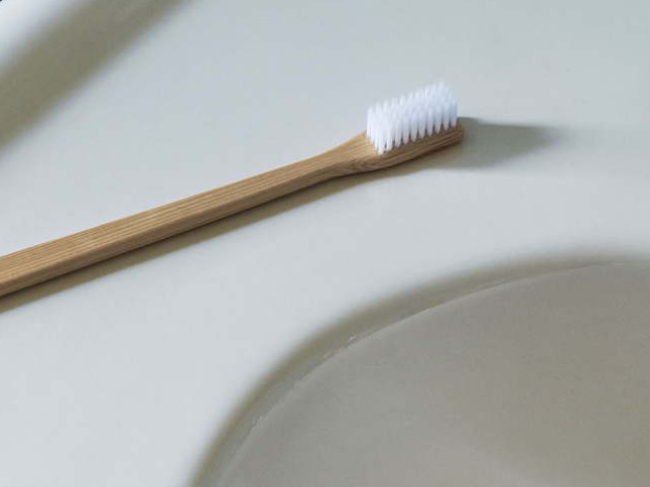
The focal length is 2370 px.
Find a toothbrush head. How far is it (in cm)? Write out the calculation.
Pixel: (411, 116)
Endpoints: (367, 136), (455, 98)
Size in the image = sqrt((455 - 367)^2 + (136 - 98)^2) = 96 px
Actual size: about 2.6 cm
Distance from the camera = focal length * actual size / size in the image = 2370 * 2.6 / 96 = 64.2 cm
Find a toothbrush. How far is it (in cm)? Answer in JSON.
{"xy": [149, 226], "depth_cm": 63.1}
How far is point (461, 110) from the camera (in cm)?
67.4
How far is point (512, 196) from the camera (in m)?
0.650
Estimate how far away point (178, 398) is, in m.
0.596
